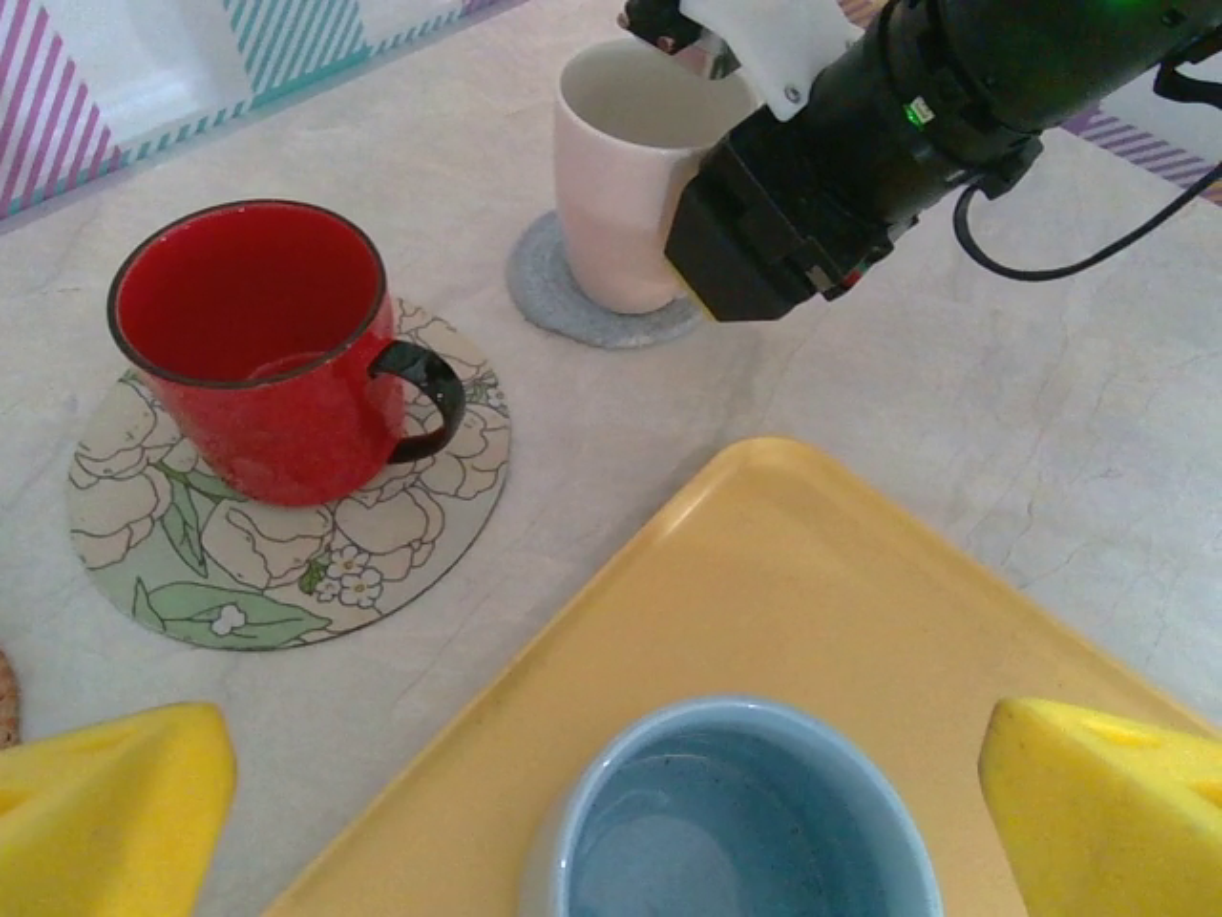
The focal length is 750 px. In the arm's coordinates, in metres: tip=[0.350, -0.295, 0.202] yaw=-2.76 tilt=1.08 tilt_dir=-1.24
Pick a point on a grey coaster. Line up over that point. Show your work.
Grey coaster: at (575, 316)
Where the gripper would land: (569, 858)
Offset right in the picture ≈ 0.002 m
Offset up in the picture ≈ 0.248 m
Picture right, in the arm's axes = (cos(yaw), sin(yaw)) = (cos(-2.76), sin(-2.76)) = (-0.928, -0.372)
Picture up, in the arm's axes = (-sin(yaw), cos(yaw)) = (0.372, -0.928)
Move = offset right × picture right + offset up × picture up = 0.002 × (-0.928, -0.372) + 0.248 × (0.372, -0.928) = (0.090, -0.231) m
Target = tip + move = (0.350, -0.295) + (0.090, -0.231) = (0.440, -0.526) m
Length of the move = √(0.090² + (-0.231)²) = 0.248 m
Lined up already (within 0.02 m)? 0.248 ≥ 0.02, so no
